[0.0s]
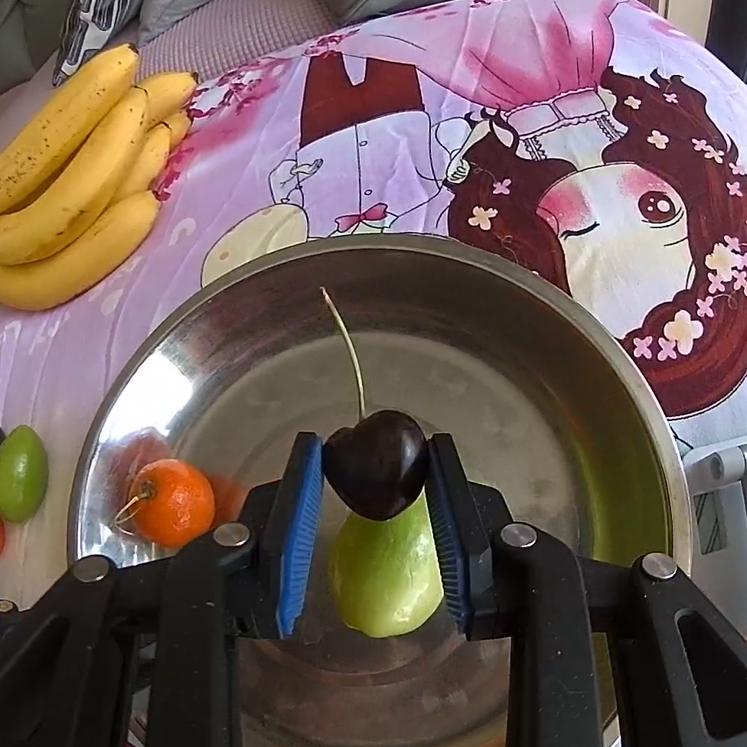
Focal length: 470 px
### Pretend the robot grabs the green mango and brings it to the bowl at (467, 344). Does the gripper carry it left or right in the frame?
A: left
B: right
B

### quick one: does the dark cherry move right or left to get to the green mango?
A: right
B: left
B

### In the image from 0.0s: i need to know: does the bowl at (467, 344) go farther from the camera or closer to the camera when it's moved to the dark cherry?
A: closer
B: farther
A

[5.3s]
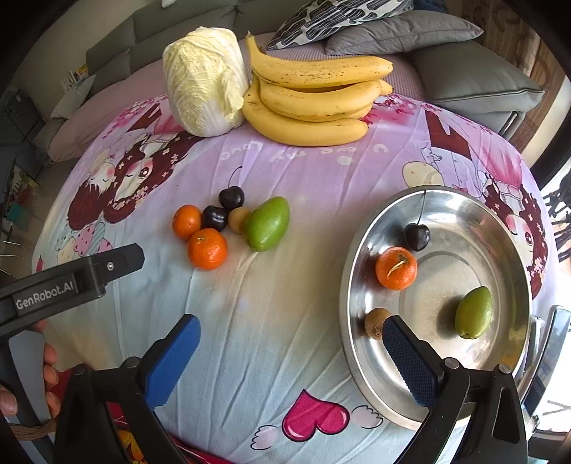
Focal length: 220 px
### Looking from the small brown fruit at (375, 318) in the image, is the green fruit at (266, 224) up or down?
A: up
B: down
A

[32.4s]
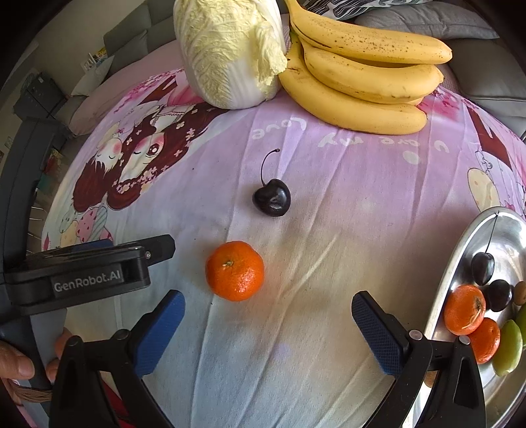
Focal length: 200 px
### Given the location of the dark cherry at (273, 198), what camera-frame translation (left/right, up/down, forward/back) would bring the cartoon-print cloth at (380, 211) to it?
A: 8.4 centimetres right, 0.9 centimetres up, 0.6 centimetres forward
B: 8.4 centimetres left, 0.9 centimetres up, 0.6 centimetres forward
B

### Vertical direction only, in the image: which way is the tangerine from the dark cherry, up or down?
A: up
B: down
B

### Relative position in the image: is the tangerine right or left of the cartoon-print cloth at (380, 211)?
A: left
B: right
A

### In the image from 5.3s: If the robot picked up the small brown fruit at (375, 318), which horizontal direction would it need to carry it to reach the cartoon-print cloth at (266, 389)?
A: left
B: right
A

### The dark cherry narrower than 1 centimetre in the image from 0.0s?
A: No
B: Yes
A

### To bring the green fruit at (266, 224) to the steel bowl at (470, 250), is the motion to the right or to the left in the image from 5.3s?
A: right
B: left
A

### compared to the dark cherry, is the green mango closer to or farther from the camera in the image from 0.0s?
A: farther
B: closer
A

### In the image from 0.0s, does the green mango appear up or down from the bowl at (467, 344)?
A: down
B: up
A

